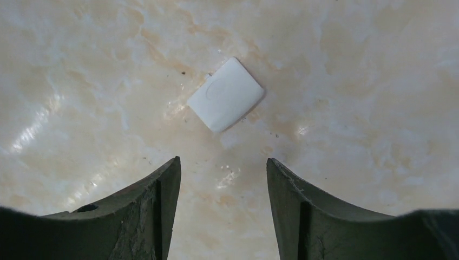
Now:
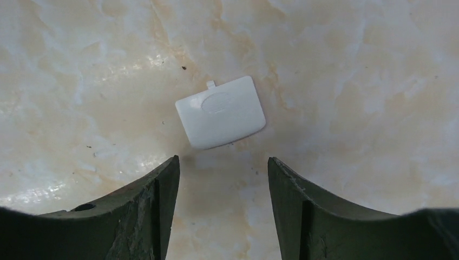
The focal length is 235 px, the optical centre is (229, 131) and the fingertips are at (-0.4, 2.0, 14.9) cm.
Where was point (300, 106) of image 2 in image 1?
[288, 63]
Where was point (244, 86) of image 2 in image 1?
[232, 67]
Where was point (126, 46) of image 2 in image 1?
[139, 75]
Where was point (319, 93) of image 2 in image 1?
[301, 44]
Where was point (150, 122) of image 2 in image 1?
[177, 124]
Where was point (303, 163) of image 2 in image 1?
[317, 113]
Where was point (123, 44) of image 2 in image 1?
[137, 75]
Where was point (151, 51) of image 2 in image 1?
[157, 72]
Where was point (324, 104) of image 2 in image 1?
[311, 52]
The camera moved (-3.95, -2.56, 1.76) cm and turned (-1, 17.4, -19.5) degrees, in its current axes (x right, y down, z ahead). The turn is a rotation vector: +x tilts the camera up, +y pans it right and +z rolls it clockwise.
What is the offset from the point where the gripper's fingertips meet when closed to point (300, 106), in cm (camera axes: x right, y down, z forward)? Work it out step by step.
Match in image 1: (288, 63)
Lens distortion: small
Without the rotation = (288, 63) rotated by (1, -17.4, 19.5) degrees = (236, 72)
Shift in x = 236 - 300 = -64 px
Pixels from centre = 236 - 229 = 7 px
Depth = (focal length × move right - pixels from centre × move ahead) / shift = (235 × (-3.95) - 7 × 1.76) / (-64) = (-928.25 - 12.32) / (-64) = -940.57 / (-64) = 14.7 cm
Right of the camera = (x - centre x) × depth / focal length = (300 - 229) × 14.7 / 235 = 4.4 cm
Down from the camera = (y - centre y) × depth / focal length = (106 - 131) × 14.7 / 235 = -1.6 cm
From the fingertips = (right, down, depth) - fingertips = (4.4, -1.6, 14.7) - (-0.4, 2.0, 14.9) = (4.8, -3.6, -0.2) cm
Between the fingers? no
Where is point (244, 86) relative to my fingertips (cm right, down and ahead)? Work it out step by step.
Match in image 1: (232, 67)
Lens distortion: small
Without the rotation = (232, 67) rotated by (1, -17.4, 19.5) degrees = (183, 53)
Shift in x = 183 - 244 = -61 px
Pixels from centre = 183 - 229 = -46 px
Depth = (focal length × move right - pixels from centre × move ahead) / shift = (235 × (-3.95) - (-46) × 1.76) / (-61) = (-928.25 - (-80.96)) / (-61) = -847.29 / (-61) = 13.9 cm
Right of the camera = (x - centre x) × depth / focal length = (244 - 229) × 13.9 / 235 = 0.9 cm
Down from the camera = (y - centre y) × depth / focal length = (86 - 131) × 13.9 / 235 = -2.7 cm
From the fingertips = (right, down, depth) - fingertips = (0.9, -2.7, 13.9) - (-0.4, 2.0, 14.9) = (1.3, -4.7, -1.0) cm
Between the fingers? no
